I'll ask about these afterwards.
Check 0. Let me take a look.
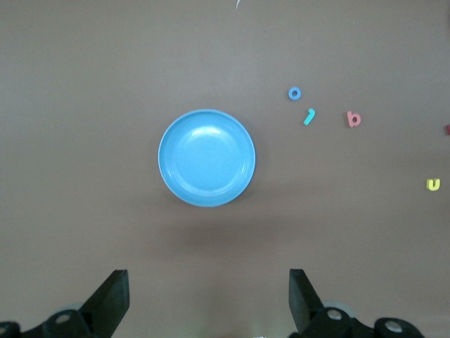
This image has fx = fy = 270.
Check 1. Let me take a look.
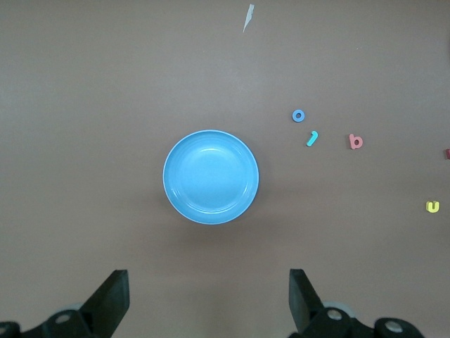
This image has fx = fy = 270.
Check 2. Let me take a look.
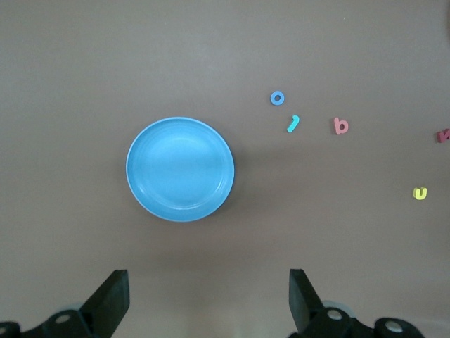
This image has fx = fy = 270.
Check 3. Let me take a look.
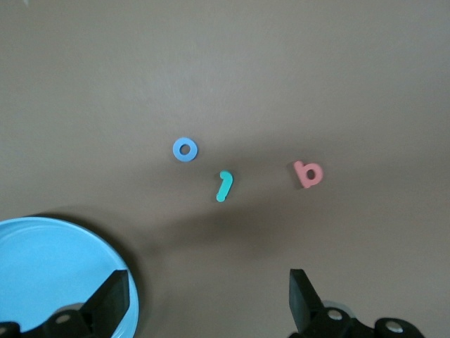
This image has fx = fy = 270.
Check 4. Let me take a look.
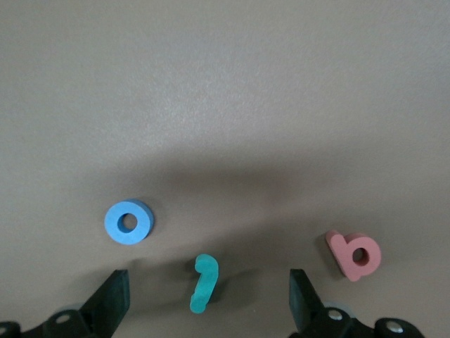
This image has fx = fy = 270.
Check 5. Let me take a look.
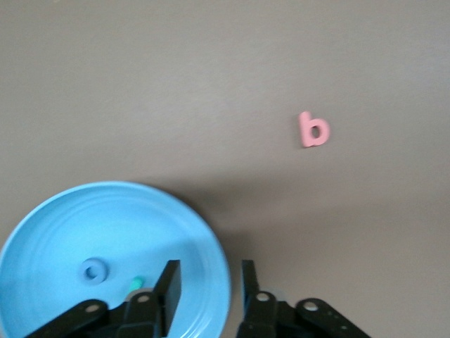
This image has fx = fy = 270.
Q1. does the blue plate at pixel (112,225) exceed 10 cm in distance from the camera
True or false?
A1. True

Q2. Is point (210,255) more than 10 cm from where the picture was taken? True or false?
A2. True

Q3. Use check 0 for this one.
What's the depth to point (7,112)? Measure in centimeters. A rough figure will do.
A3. 56

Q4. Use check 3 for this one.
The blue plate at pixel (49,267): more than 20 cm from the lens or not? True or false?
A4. True

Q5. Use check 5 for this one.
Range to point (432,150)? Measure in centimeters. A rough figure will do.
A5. 27

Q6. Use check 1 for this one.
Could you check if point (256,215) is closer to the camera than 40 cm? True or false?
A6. False

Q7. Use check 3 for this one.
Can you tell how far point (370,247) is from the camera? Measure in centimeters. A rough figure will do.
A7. 32

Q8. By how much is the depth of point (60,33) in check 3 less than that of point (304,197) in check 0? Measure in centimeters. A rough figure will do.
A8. 33

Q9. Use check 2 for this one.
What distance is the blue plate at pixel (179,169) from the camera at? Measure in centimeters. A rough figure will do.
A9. 52

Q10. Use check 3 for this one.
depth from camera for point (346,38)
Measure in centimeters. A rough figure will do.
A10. 28

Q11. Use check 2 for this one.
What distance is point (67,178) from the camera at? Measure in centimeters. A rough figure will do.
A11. 52

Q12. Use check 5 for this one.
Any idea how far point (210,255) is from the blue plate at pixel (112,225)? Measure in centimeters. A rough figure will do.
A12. 9

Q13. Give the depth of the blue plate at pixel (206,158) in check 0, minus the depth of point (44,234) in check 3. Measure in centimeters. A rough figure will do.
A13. 28

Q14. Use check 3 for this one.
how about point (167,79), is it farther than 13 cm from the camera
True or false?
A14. True

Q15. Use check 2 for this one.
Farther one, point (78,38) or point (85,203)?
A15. point (85,203)

